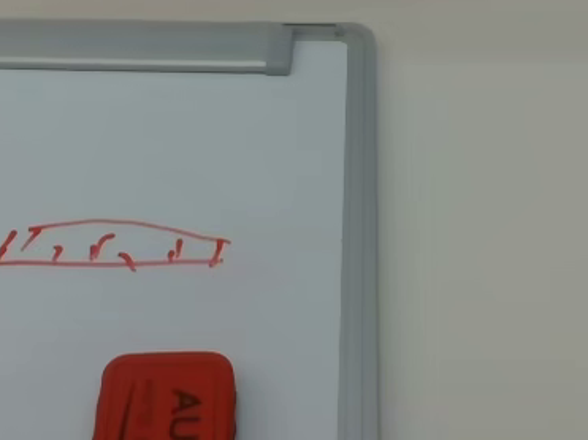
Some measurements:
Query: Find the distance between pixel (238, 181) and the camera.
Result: 52.5 cm
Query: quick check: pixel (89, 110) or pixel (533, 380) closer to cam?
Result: Pixel (533, 380)
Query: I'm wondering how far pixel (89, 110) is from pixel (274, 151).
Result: 12.0 cm
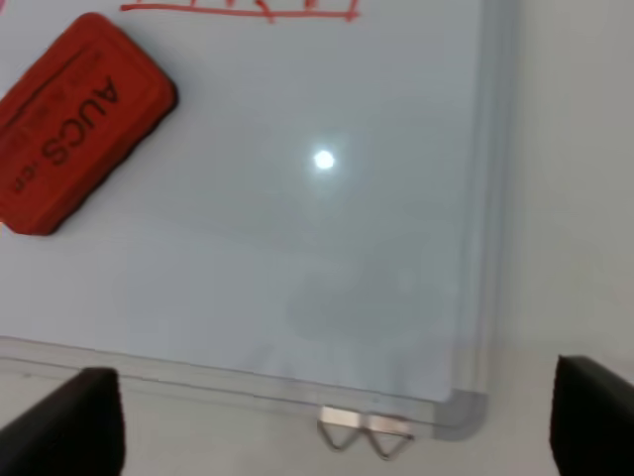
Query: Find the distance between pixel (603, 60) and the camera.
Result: 30.8 cm
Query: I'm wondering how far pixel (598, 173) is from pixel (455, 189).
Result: 7.2 cm
